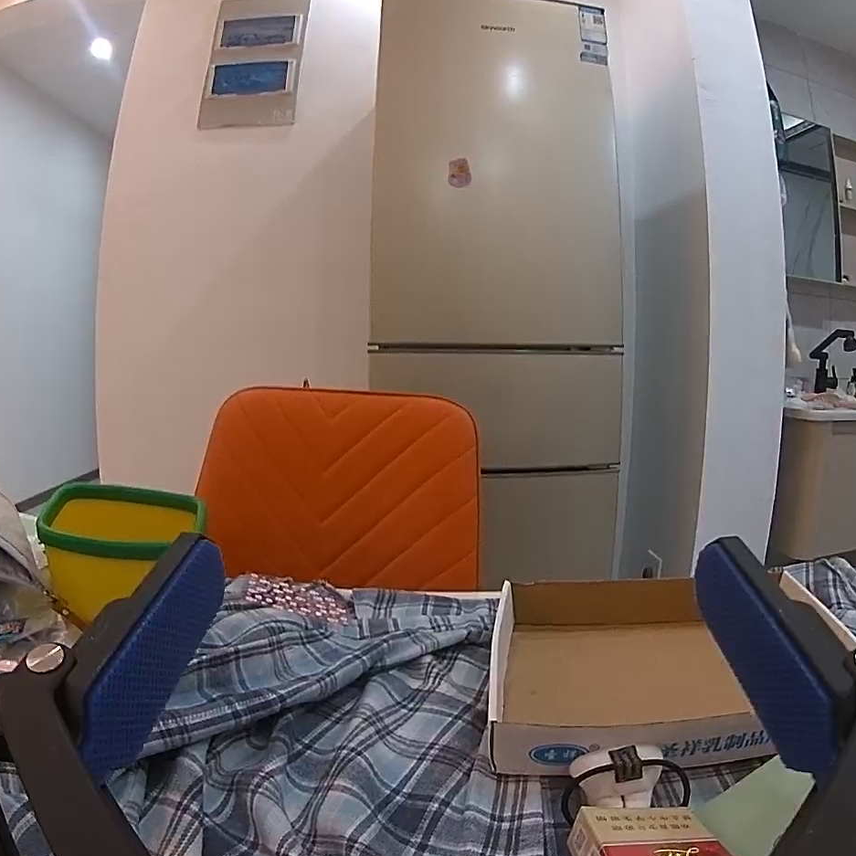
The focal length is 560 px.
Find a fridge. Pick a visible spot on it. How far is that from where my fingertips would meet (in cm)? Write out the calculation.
Where the fingertips would meet: pixel (454, 521), depth: about 13.1 cm
Fridge: pixel (495, 187), depth: about 108.5 cm
Ahead = object depth - fingertip depth = 108.5 - 13.1 = 95.4 cm
Right of the fingertips: about 8.1 cm
Down from the fingertips: about -41.1 cm
Distance = sqrt(ahead^2 + right^2 + down^2) = sqrt(95.4^2 + 8.1^2 + (-41.1)^2) = 104.2 cm
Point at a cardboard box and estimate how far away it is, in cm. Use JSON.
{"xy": [592, 666], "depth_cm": 35.3}
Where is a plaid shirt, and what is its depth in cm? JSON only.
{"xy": [308, 789], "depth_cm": 22.1}
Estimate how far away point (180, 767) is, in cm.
20.1
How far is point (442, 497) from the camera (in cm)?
57.4
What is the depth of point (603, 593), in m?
0.41
